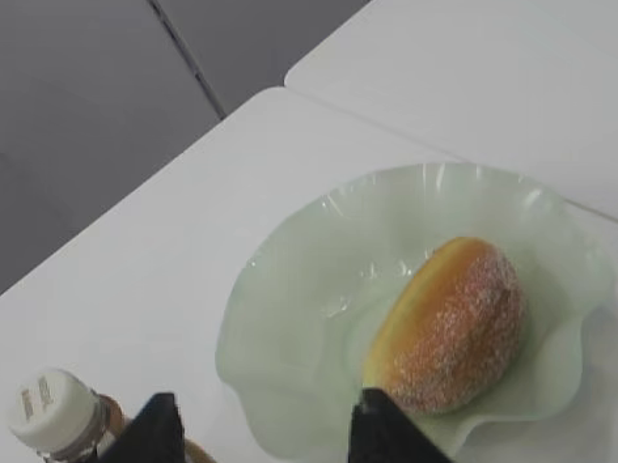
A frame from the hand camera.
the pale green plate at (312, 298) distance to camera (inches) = 17
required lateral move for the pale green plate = right
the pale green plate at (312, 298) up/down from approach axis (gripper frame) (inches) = down 5
